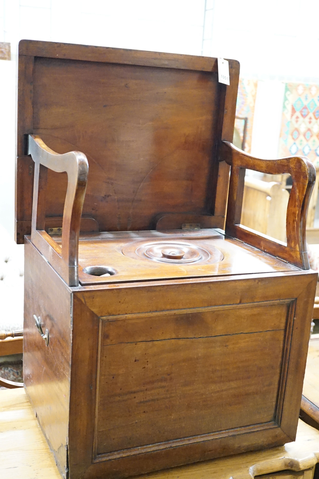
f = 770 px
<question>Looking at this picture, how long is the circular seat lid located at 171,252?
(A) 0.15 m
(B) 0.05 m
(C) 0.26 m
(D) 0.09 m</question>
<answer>C</answer>
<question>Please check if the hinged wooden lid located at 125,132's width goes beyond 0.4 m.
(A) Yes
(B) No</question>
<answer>A</answer>
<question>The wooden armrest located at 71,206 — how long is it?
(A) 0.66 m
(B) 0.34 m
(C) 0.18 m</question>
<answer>B</answer>
